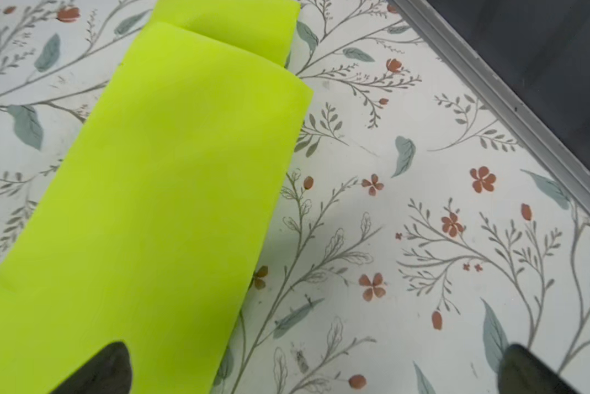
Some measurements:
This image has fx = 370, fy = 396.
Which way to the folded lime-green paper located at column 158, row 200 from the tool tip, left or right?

Compared with the jaws, the folded lime-green paper is off to the left.

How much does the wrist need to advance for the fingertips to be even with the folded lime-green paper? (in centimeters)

The approach depth from the fingertips to the folded lime-green paper is about 10.0 cm.

